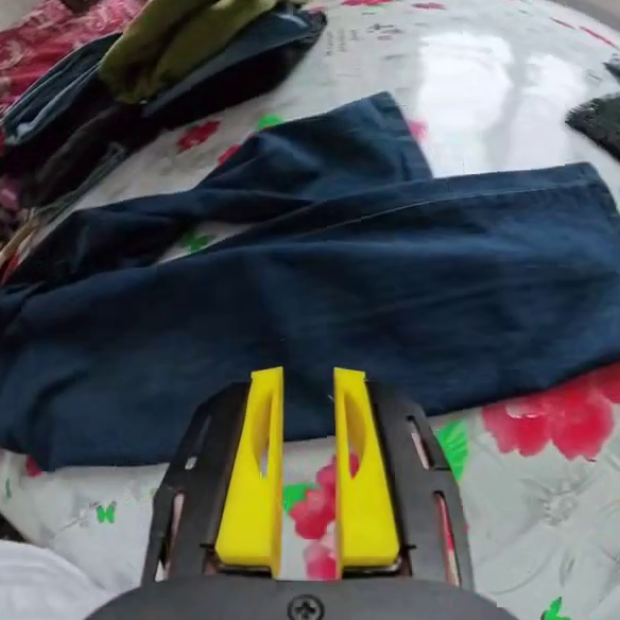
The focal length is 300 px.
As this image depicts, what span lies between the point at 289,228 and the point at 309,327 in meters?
0.104

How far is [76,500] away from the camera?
0.243 metres

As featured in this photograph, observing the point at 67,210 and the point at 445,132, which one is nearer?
the point at 445,132

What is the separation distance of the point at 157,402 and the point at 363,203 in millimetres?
263

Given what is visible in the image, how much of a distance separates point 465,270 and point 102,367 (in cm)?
35.8

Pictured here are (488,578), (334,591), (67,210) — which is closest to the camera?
(334,591)

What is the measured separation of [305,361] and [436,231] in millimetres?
159

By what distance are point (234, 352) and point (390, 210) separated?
18.4 centimetres

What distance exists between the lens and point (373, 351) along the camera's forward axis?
0.728 ft

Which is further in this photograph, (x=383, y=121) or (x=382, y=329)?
(x=383, y=121)

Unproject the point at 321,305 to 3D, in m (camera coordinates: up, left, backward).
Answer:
(0.004, -0.009, -0.236)

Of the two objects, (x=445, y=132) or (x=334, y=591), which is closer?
(x=334, y=591)

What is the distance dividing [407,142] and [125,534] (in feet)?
1.683

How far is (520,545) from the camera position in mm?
142

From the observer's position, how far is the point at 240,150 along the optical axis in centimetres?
33.1

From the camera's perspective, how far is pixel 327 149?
0.306 m

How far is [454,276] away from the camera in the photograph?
8.68 inches

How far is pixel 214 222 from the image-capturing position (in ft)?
1.053

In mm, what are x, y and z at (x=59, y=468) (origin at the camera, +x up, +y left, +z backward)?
(-187, 327, -261)

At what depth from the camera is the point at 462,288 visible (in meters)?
0.219

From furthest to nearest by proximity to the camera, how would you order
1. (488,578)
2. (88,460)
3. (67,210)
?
(67,210) > (88,460) > (488,578)

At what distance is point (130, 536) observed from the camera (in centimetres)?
21.0

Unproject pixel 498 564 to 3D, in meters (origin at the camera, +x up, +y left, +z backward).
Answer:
(-0.175, -0.147, -0.140)
